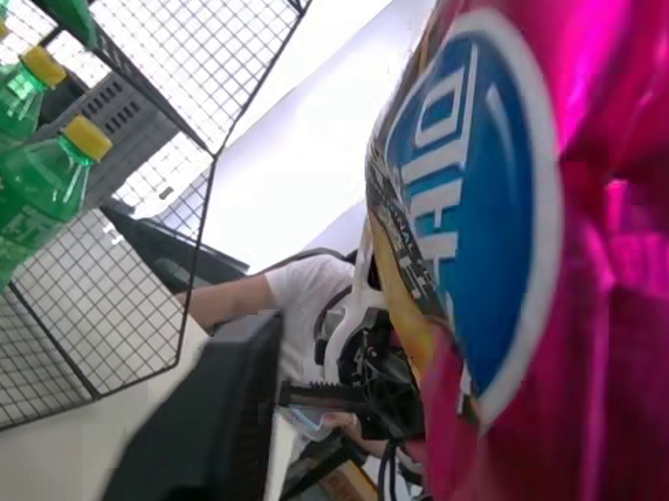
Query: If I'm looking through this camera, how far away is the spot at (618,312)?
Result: approx. 62 millimetres
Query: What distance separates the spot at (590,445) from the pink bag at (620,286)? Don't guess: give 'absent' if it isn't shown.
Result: approx. 19 millimetres
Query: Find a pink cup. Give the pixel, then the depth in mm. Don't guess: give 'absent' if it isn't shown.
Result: absent
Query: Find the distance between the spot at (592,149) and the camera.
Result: approx. 63 millimetres
